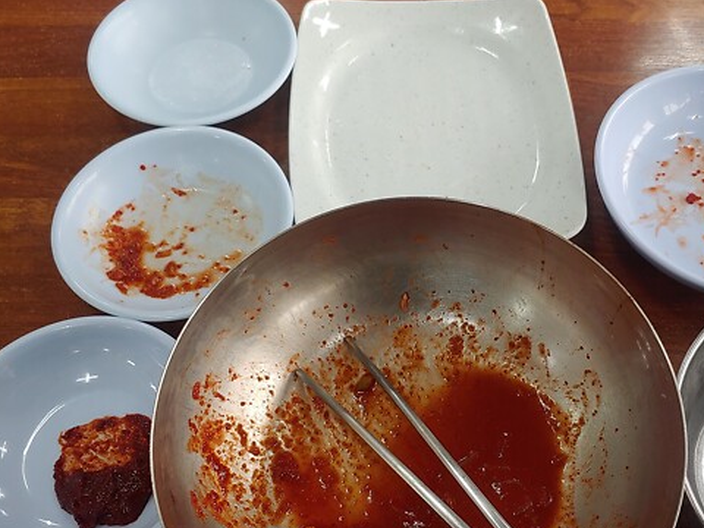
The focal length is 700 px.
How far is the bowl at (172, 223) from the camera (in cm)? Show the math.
Opposite edges: (51, 223), (293, 223)
Actual size: about 13.2 cm
Apparent size = 293 - 51 = 242 px
Distance from the camera = focal length * actual size / apparent size = 700 * 13.2 / 242 = 38.2 cm
